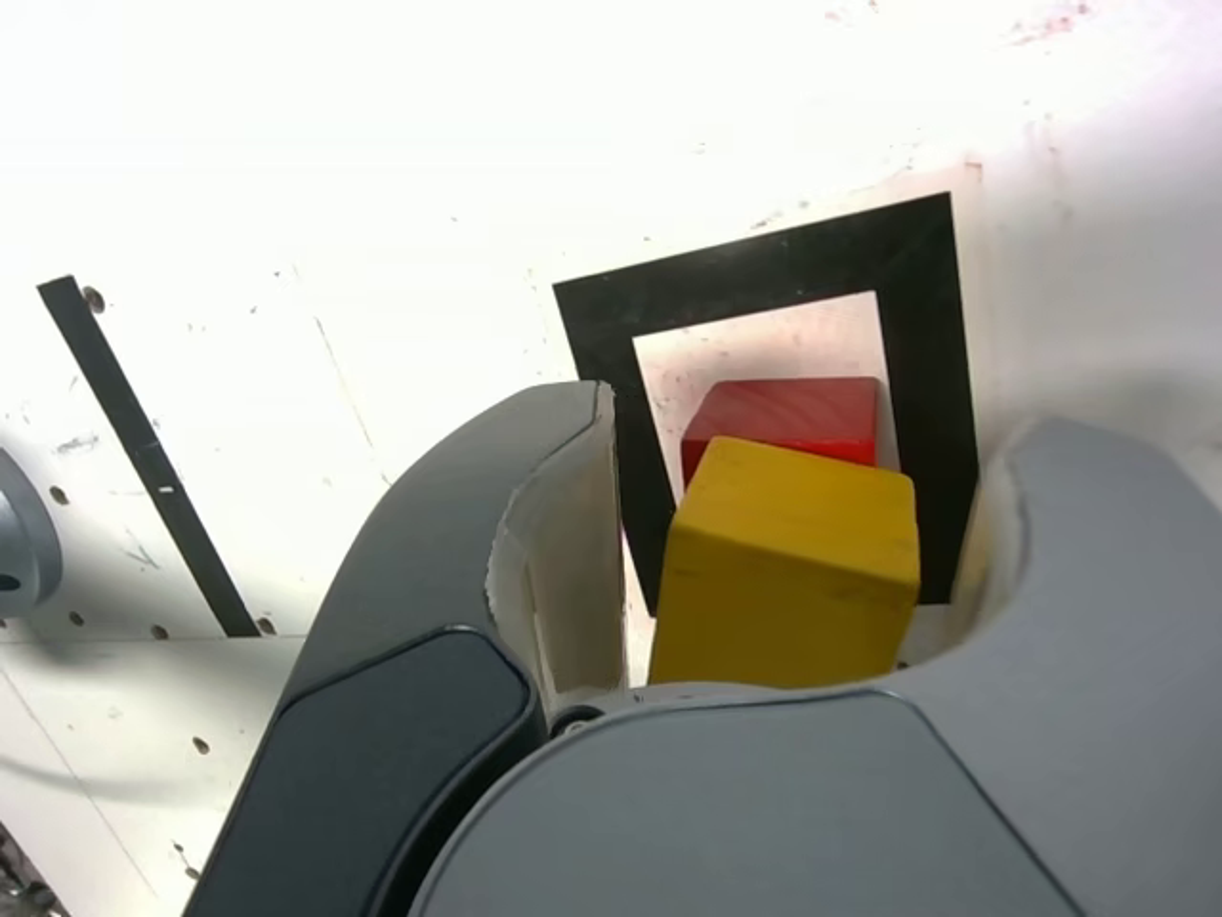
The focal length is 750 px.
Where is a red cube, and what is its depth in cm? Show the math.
Position in the image: (808, 415)
Endpoints: (684, 434), (874, 415)
Span in pixels = sqrt((874 - 684)**2 + (434 - 415)**2) = 191 px
Actual span ~ 4.1 cm
Depth = focal length * actual span / span in pixels = 750 * 4.1 / 191 = 16.1 cm
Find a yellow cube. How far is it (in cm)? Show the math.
Position in the image: (791, 572)
Endpoints: (665, 557), (917, 589)
Span in pixels = sqrt((917 - 665)**2 + (589 - 557)**2) = 254 px
Actual span ~ 4.0 cm
Depth = focal length * actual span / span in pixels = 750 * 4.0 / 254 = 11.8 cm
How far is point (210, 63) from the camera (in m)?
0.20
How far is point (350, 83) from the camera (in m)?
0.19
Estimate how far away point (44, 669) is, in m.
0.37
